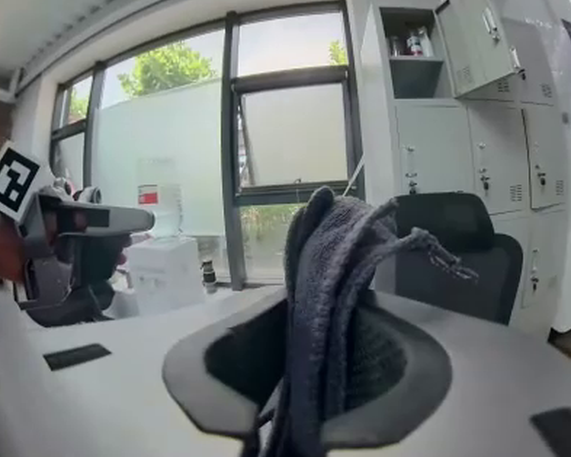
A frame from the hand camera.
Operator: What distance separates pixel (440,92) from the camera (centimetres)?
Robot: approx. 68.0cm
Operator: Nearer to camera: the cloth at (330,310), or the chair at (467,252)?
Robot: the cloth
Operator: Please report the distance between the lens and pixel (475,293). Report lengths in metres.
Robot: approx. 0.512m
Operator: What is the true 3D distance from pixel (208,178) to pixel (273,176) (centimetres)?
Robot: approx. 51.4cm
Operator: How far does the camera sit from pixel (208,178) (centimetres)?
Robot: approx. 166.3cm
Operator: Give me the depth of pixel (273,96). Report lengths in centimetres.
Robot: approx. 148.4cm
